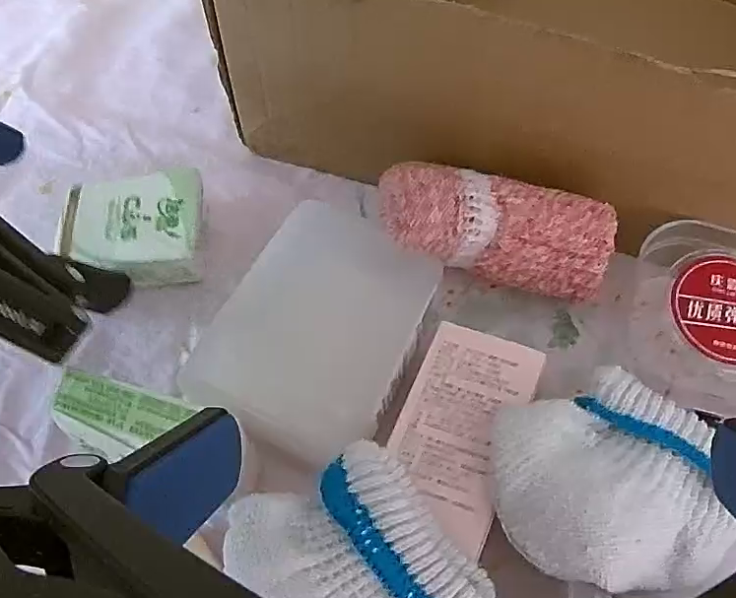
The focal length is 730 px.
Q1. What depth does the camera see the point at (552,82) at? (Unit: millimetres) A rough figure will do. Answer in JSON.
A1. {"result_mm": 225}

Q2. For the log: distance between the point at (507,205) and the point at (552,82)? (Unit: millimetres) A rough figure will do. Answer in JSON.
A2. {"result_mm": 43}

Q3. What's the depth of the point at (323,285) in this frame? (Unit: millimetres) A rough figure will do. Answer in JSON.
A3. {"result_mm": 250}

